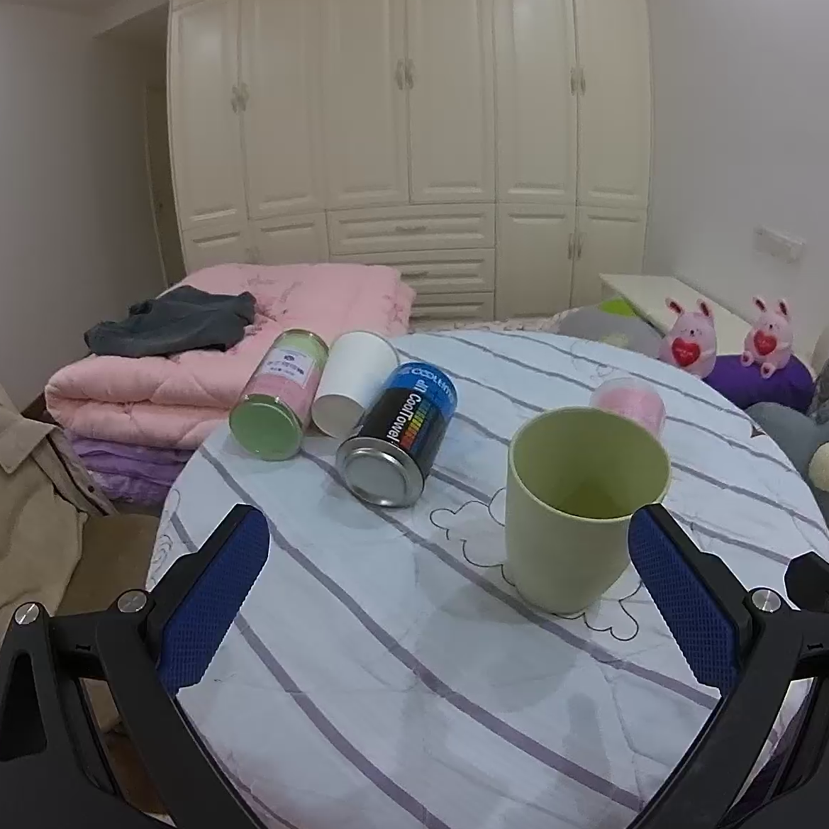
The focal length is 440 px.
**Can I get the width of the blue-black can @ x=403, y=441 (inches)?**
2.4 in.

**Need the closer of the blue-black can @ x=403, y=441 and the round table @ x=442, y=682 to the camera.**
The round table.

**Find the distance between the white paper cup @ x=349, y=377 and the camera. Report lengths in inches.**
14.4 in.

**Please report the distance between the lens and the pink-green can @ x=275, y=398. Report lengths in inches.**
12.8 in.

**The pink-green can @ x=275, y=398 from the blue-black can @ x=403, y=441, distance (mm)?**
116 mm.

